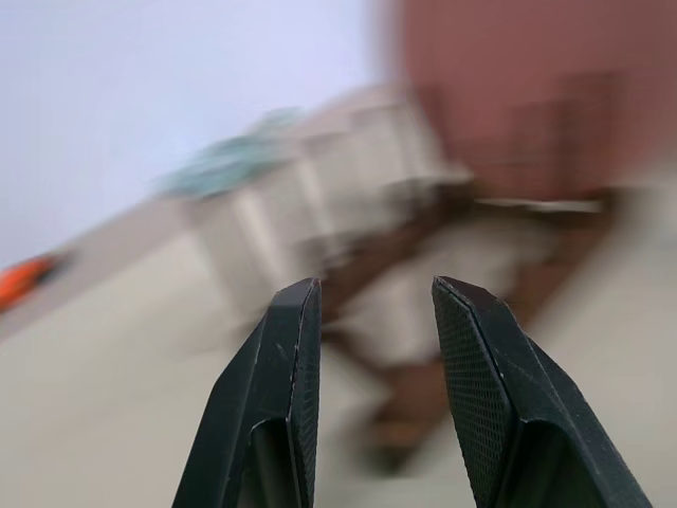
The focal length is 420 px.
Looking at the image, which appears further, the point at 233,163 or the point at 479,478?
the point at 233,163

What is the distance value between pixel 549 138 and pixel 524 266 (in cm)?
7.3

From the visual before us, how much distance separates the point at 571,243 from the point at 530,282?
34 millimetres

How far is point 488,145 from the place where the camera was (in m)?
0.26

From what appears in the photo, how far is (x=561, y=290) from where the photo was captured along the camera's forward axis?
0.674 feet

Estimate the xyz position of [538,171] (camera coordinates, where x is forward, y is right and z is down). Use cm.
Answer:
(24.6, 11.7, -4.9)

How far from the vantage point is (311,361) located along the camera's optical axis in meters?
0.08

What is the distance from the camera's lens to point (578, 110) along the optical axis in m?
0.21

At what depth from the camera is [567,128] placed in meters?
0.22

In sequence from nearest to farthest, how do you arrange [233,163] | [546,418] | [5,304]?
1. [546,418]
2. [5,304]
3. [233,163]

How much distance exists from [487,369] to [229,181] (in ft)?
1.67

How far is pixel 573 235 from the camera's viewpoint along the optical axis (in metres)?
0.22

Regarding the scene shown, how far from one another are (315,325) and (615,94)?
0.20 m

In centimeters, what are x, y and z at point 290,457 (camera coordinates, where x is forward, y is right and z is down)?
(6.0, -0.7, 2.9)

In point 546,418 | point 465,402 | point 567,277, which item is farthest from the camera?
point 567,277

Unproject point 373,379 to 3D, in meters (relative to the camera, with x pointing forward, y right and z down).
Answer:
(0.199, 0.016, 0.059)

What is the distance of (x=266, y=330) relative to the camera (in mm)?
73

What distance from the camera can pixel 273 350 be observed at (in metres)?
0.07

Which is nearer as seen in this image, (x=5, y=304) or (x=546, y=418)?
(x=546, y=418)

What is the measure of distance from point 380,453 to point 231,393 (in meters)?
0.12

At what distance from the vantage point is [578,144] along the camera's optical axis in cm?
22.1

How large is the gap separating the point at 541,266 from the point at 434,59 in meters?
0.14

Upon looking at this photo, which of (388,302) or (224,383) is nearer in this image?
(224,383)
